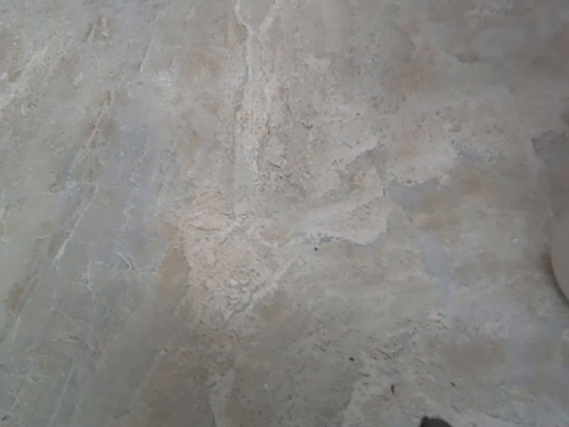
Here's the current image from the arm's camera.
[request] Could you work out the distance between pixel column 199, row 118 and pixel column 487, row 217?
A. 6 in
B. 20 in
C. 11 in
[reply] A.
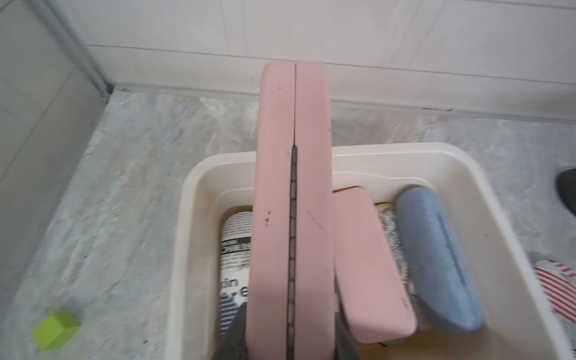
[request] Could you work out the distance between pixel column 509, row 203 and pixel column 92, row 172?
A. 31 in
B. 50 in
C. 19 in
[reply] A.
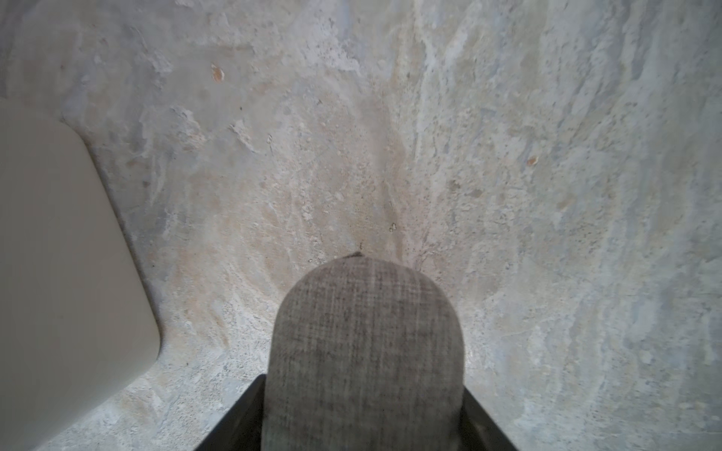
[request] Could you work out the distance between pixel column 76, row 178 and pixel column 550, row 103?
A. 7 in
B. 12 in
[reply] B.
